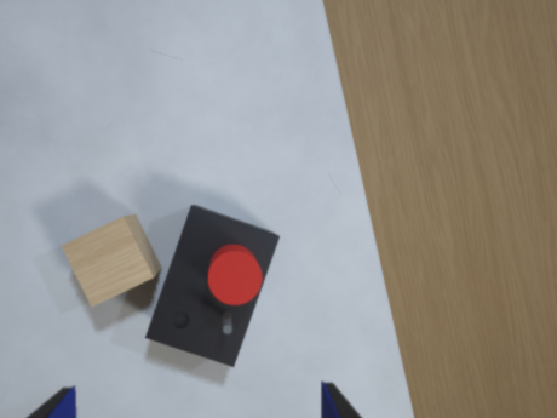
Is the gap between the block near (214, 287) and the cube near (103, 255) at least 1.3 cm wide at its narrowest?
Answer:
no
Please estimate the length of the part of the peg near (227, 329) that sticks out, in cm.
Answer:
about 2.7 cm
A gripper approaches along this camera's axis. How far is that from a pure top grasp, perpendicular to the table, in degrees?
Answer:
about 7 degrees
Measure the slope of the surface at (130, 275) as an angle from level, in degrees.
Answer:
about 0 degrees
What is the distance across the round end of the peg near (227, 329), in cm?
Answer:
about 0.4 cm
